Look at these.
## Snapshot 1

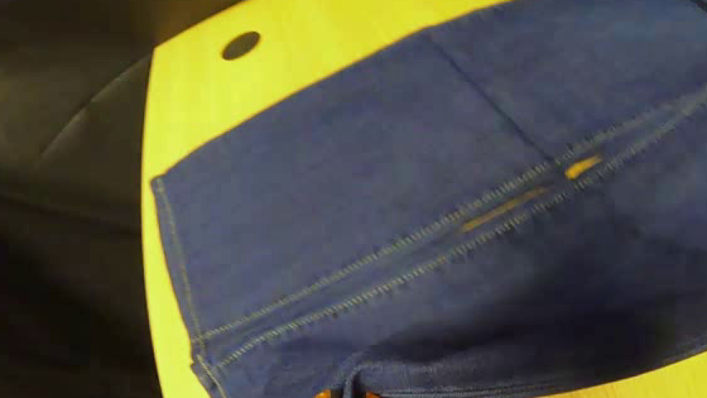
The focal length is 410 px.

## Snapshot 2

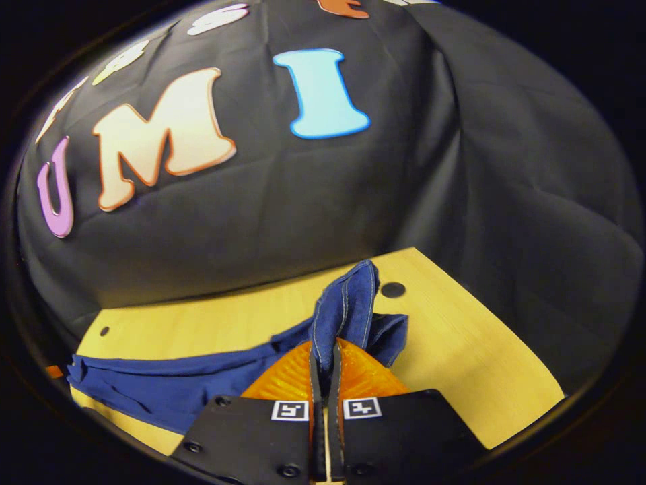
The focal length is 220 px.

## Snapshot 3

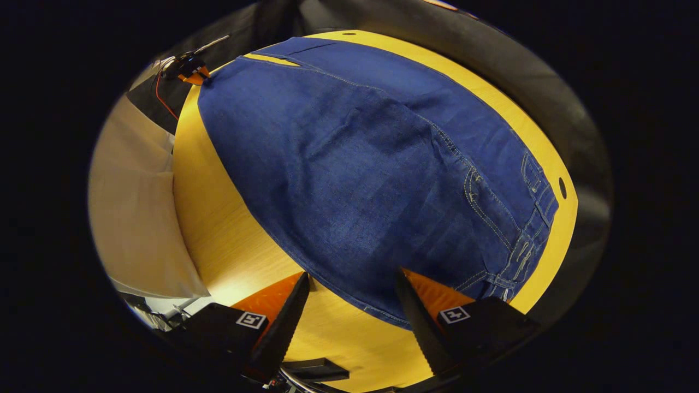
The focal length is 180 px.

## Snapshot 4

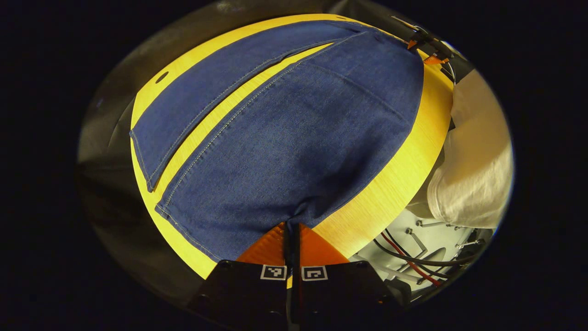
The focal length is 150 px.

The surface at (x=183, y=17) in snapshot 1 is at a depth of 45.8 cm.
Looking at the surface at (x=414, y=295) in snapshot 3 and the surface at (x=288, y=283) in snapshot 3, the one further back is the surface at (x=288, y=283) in snapshot 3.
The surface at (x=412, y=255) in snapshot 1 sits 24.6 cm from the camera.
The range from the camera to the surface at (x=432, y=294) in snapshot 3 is 10.0 cm.
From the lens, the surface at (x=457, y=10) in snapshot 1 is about 37.8 cm away.
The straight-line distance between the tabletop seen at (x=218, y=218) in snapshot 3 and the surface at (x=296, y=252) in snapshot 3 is 11.4 cm.
